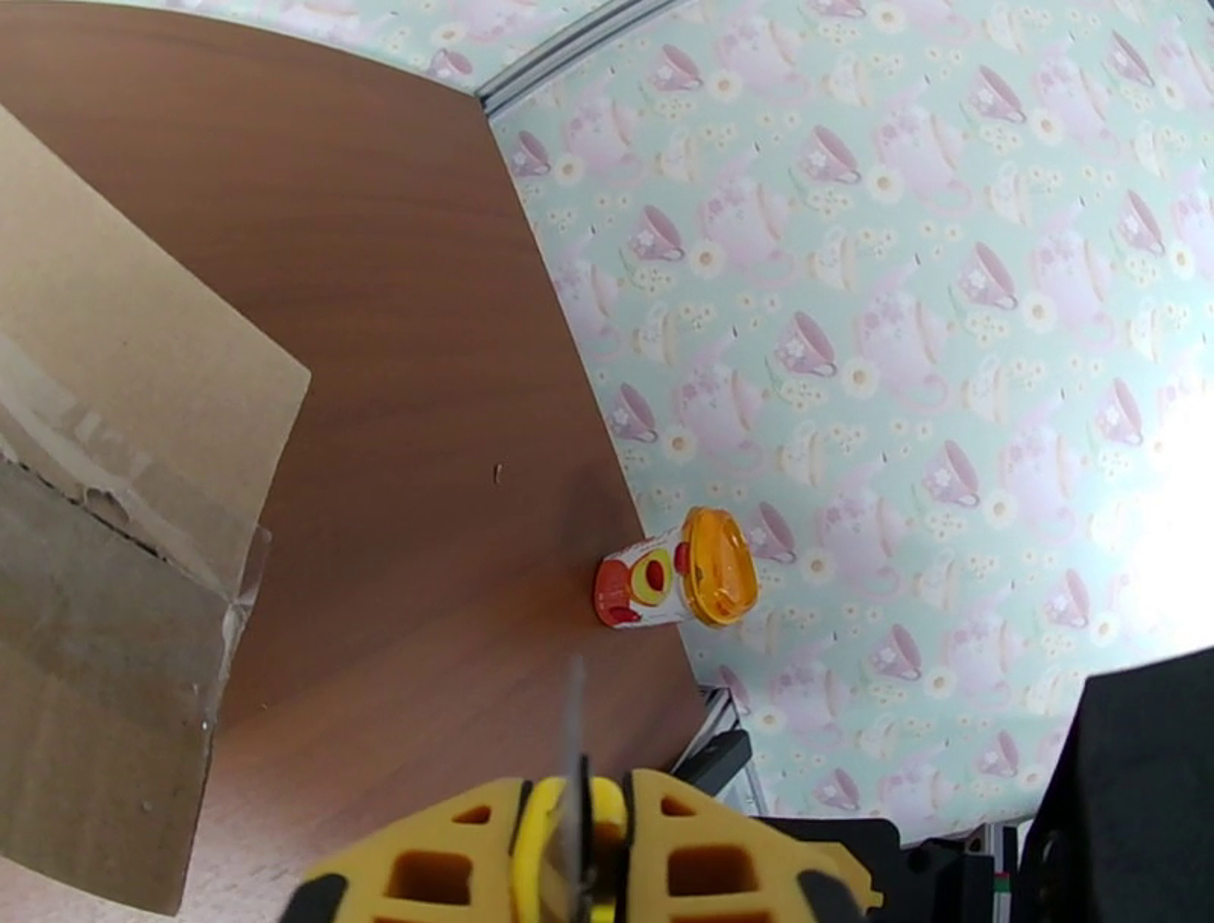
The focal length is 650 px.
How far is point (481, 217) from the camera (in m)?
0.54
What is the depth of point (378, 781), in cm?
30.1
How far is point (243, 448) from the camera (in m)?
0.13
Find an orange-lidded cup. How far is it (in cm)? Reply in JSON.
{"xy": [692, 571], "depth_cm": 44.9}
